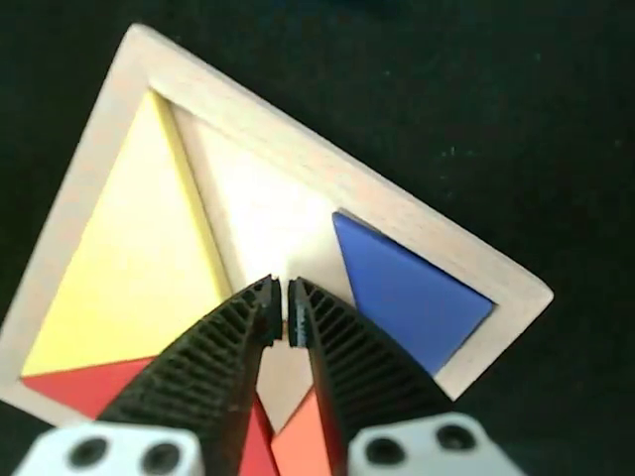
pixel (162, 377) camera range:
9.3 centimeters
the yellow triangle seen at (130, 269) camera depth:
13.0 centimeters
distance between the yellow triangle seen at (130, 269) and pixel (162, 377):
4.7 centimeters
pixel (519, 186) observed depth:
12.3 centimeters
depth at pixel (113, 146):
11.8 centimeters
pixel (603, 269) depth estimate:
13.1 centimeters
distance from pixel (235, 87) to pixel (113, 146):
3.6 centimeters
